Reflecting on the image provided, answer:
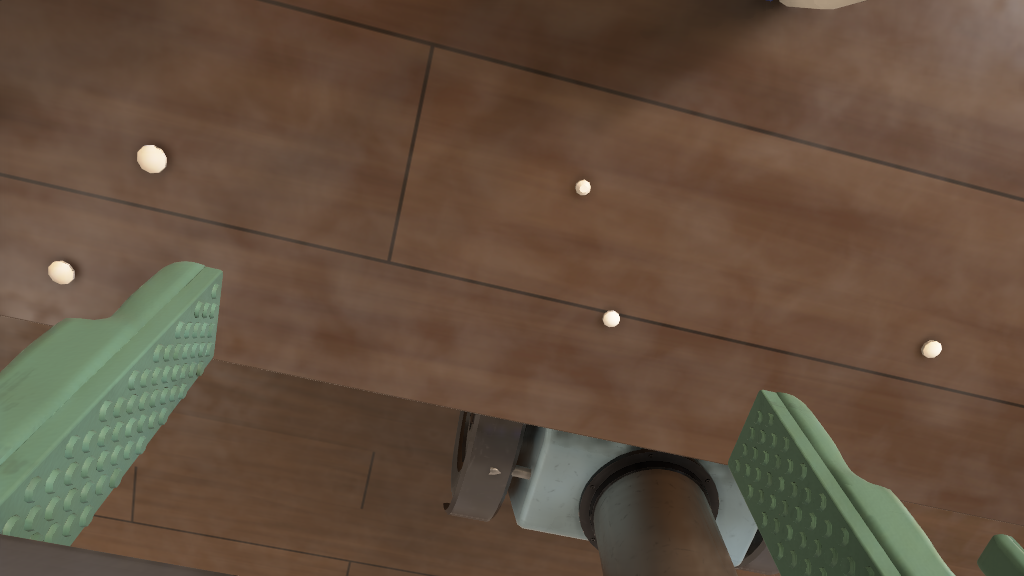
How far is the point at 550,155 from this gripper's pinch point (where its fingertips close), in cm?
31.9

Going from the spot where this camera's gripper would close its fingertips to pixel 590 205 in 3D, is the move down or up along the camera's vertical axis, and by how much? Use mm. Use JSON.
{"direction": "up", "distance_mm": 70}

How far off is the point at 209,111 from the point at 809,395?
444mm

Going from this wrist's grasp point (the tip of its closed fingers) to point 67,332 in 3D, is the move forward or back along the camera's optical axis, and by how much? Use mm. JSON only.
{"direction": "back", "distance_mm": 44}

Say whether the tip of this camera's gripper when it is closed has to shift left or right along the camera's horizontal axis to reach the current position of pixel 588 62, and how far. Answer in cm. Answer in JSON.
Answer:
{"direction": "right", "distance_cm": 4.9}

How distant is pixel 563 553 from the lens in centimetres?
153.6

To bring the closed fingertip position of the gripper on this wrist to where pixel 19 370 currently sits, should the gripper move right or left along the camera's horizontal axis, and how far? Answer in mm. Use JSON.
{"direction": "left", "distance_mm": 62}

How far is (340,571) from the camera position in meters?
1.54

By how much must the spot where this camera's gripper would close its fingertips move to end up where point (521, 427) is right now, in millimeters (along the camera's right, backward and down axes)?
(17, -857, 175)

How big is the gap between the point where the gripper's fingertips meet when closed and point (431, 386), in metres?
0.37

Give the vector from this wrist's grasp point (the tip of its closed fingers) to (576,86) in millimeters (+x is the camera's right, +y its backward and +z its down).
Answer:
(43, -286, -138)

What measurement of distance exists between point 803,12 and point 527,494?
769 mm

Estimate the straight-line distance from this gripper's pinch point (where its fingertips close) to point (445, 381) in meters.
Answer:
0.37

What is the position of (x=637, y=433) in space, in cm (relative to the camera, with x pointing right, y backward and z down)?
(9.2, -53.4, 10.6)

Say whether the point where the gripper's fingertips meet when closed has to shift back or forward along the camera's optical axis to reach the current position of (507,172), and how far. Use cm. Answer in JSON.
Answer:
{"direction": "forward", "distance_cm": 30.5}

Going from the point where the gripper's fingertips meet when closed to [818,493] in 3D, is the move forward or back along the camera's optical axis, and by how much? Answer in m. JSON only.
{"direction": "back", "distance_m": 0.027}

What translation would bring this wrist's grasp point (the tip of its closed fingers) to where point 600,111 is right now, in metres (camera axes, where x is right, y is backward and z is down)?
(0.058, -0.292, -0.125)

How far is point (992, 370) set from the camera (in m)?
0.52

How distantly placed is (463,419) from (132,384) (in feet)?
3.94

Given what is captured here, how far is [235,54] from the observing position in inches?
16.80
